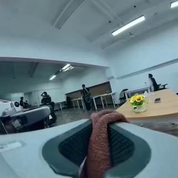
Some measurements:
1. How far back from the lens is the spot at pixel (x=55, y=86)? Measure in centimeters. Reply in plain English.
The distance from the camera to the spot at pixel (x=55, y=86) is 627.7 cm.
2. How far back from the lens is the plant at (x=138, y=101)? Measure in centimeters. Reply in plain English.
The distance from the camera to the plant at (x=138, y=101) is 71.2 cm.
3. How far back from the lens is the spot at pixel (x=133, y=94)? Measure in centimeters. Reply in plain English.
The distance from the camera to the spot at pixel (x=133, y=94) is 369.4 cm.
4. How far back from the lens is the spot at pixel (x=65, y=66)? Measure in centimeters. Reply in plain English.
The distance from the camera to the spot at pixel (x=65, y=66) is 472.1 cm.
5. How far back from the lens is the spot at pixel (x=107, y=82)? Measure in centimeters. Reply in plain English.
The distance from the camera to the spot at pixel (x=107, y=82) is 466.1 cm.
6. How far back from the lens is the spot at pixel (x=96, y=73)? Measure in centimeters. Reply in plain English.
The distance from the camera to the spot at pixel (x=96, y=73) is 508.4 cm.
